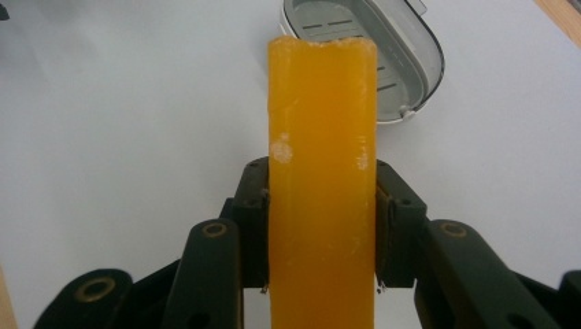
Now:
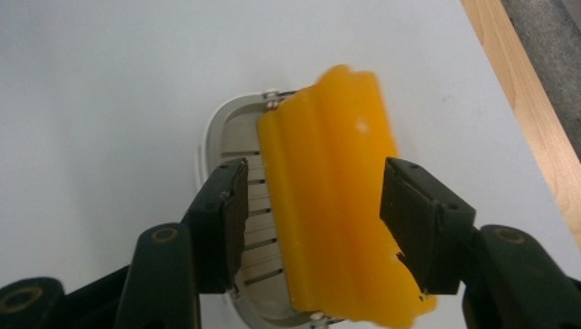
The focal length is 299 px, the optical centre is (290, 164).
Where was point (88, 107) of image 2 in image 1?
[192, 30]
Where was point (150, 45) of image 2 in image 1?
out of view
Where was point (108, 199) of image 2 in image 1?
[221, 88]
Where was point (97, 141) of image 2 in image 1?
[204, 51]
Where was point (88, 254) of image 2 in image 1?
[214, 126]
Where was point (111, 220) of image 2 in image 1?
[226, 101]
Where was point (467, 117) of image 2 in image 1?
out of view
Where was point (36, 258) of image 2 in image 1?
[178, 134]
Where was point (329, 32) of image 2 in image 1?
out of view
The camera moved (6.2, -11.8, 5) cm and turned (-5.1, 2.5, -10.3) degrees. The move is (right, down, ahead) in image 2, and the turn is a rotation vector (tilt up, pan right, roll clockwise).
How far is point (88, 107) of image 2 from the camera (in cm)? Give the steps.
Same point in image 1: (192, 30)
Lens distortion: small
With the camera's turn undone = (192, 30) rotated by (5.1, -2.5, 10.3) degrees = (202, -23)
Parallax in y = -23 − 107 = -130 px
Pixels from centre = -23 − 164 = -187 px
Depth = (focal length × move down − pixels from centre × move ahead) ÷ parallax = (299 × (-11.8) − (-187) × 5) ÷ (-130) = (-3528.2 − (-935)) ÷ (-130) = -2593.2 ÷ (-130) = 19.9 cm
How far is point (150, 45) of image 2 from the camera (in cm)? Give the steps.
Same point in image 1: out of view, so can't triangulate
Depth by eye ≈ 21.0 cm
